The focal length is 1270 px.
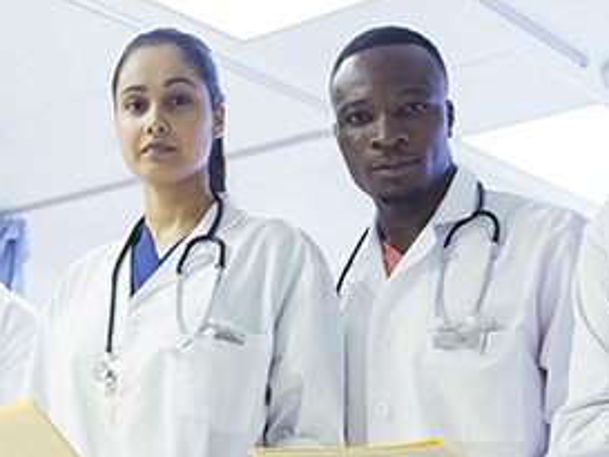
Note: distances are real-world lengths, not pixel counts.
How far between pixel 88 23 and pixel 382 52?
2553 mm

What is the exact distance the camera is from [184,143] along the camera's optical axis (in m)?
2.24

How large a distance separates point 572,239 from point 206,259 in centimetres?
61

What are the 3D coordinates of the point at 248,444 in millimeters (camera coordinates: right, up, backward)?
(-87, -339, -1989)

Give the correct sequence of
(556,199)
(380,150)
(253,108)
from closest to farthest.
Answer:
(380,150), (253,108), (556,199)

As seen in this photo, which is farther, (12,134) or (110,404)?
(12,134)

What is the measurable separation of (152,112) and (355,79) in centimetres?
41

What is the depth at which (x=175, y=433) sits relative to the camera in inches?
77.1

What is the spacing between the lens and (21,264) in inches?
297

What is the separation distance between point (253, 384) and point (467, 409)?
0.35 meters

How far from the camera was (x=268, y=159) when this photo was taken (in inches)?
252

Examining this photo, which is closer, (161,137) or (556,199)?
(161,137)

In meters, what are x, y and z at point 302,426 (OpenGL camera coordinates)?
(0.00, -0.32, -2.03)

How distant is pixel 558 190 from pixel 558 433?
5373 millimetres

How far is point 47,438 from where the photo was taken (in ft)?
5.20

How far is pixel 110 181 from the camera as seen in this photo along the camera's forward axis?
6.83 meters

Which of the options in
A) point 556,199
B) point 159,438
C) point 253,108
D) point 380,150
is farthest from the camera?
point 556,199

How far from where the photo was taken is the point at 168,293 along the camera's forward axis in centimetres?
212

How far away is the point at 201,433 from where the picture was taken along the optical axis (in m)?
1.95

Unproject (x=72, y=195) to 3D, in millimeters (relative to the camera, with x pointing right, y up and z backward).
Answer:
(-1305, 194, -7078)

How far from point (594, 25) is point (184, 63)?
302cm

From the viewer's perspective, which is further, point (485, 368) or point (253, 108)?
point (253, 108)

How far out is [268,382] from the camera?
6.78ft
